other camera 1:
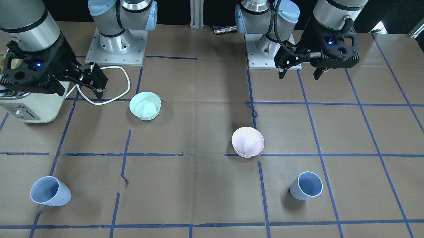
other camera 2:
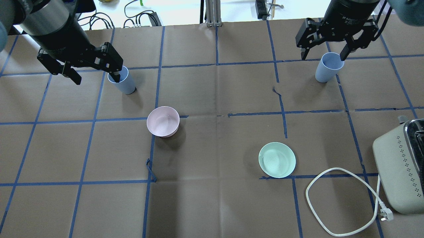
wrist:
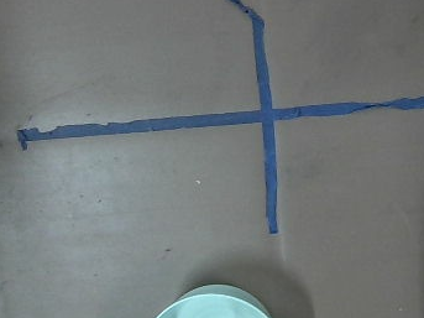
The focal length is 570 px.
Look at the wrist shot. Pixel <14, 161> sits 19.7 inches from the camera.
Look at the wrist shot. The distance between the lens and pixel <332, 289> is 19.3 inches.
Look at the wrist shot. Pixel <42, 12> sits 18.5 inches from the camera.
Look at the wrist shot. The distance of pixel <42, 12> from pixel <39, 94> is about 2.6 inches.
